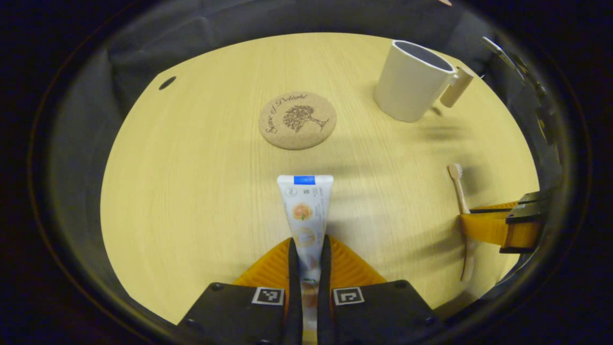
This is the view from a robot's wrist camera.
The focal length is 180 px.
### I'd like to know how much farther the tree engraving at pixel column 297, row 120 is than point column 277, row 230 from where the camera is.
About 4.3cm.

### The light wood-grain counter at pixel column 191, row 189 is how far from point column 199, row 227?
Approximately 5.4cm.

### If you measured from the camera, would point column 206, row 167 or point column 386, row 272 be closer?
Point column 386, row 272 sits closer.

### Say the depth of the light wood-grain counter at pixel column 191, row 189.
Around 17.4cm.

